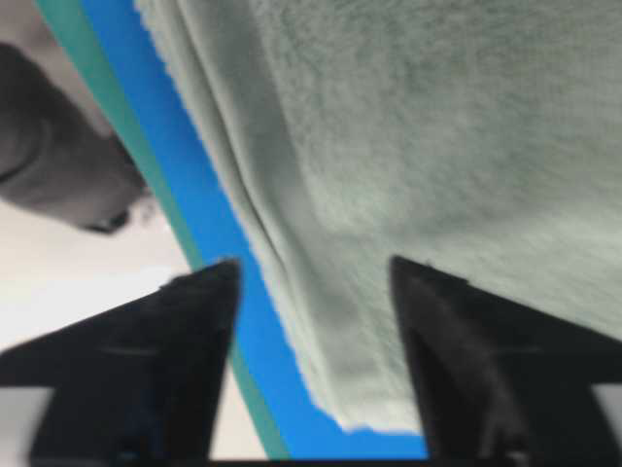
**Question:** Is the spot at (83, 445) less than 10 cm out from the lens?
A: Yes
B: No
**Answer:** A

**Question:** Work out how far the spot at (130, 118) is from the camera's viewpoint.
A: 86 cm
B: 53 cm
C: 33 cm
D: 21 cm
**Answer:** D

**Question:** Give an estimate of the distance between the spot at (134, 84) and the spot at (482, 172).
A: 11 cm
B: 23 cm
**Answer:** A

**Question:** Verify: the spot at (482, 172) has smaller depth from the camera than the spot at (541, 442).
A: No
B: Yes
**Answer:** A

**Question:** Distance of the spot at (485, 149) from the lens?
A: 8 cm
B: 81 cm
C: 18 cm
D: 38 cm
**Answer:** C

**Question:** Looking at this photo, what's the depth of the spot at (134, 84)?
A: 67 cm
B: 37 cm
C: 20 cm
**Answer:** C

